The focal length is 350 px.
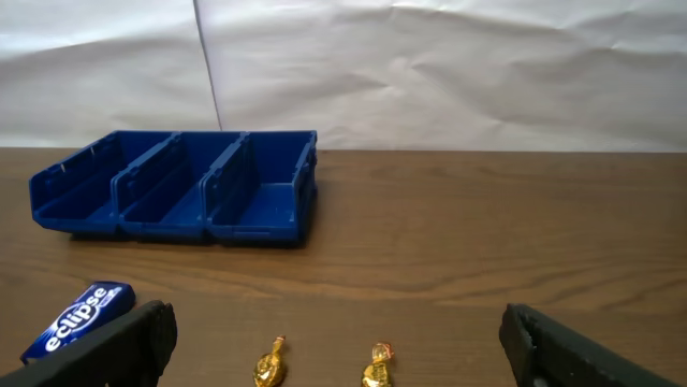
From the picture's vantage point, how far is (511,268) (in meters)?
0.352

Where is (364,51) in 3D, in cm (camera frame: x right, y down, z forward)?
(3.4, -21.7, 52.2)

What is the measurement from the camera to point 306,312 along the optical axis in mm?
311

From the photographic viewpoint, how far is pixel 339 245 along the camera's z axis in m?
0.390

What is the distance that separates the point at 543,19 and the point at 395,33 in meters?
0.203

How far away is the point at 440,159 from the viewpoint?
573 millimetres

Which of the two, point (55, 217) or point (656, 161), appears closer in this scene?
point (55, 217)

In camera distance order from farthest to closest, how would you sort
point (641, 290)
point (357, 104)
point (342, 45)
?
1. point (357, 104)
2. point (342, 45)
3. point (641, 290)

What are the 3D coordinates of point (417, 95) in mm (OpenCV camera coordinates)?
(117, -158, 546)

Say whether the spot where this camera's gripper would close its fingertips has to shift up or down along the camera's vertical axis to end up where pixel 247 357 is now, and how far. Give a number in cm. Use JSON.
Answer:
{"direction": "down", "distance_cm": 9.5}

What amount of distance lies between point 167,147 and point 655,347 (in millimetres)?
532

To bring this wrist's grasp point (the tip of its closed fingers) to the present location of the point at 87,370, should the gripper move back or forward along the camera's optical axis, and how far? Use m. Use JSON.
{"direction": "back", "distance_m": 0.035}

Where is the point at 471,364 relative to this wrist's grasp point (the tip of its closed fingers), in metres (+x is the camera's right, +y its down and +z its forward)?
(0.098, 0.096, 0.164)

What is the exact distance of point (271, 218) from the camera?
434 mm

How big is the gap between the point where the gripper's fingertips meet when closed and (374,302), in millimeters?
231

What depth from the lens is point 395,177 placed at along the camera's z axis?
524mm

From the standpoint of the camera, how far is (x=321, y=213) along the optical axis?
447 mm

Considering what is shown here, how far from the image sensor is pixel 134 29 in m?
0.537

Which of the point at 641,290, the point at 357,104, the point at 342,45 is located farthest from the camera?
the point at 357,104

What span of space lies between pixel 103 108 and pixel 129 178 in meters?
0.327

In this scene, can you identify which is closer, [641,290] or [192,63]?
[641,290]

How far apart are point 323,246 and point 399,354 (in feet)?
0.490

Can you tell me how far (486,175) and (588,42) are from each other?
23.0 cm

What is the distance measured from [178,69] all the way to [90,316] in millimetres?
414

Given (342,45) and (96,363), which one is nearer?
(96,363)

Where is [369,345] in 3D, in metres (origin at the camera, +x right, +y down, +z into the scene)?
(0.022, 0.119, 0.281)

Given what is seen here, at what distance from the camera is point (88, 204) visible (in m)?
0.439
